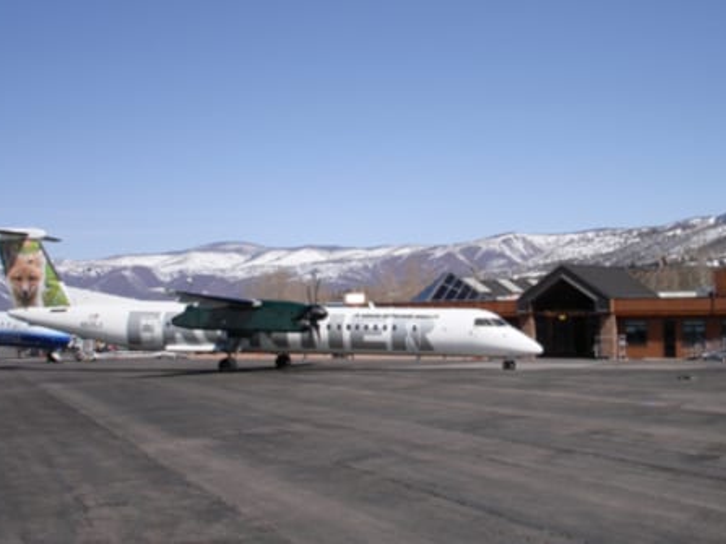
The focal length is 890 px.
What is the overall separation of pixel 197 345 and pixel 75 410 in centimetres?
2045

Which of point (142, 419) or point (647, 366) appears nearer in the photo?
point (142, 419)

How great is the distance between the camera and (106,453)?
1714cm

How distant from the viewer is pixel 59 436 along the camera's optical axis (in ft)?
66.1

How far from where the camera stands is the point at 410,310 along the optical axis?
43628mm

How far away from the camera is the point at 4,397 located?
1255 inches

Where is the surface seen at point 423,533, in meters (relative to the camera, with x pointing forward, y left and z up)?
(9.94, -0.68, -2.94)

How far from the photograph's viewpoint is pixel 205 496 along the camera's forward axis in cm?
1257

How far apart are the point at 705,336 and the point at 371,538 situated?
5598cm

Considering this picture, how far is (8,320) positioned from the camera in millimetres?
69531

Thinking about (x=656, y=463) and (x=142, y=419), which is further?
(x=142, y=419)

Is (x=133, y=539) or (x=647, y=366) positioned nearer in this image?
(x=133, y=539)

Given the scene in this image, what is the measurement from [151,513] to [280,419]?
10.9 meters

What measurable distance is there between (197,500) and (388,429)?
26.2ft

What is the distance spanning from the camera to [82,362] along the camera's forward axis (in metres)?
64.3

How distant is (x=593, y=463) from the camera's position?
1431 centimetres

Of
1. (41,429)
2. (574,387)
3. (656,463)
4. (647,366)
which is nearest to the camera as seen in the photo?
(656,463)

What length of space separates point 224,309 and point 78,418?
21825 millimetres

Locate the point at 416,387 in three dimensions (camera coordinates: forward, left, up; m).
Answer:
(32.10, -1.95, -4.18)

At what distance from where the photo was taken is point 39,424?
22535 millimetres

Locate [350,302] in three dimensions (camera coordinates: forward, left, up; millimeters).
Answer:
(76221, 1086, -2649)

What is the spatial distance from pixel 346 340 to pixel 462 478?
101 ft

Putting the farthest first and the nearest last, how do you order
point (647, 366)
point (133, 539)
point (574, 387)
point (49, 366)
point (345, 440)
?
1. point (49, 366)
2. point (647, 366)
3. point (574, 387)
4. point (345, 440)
5. point (133, 539)
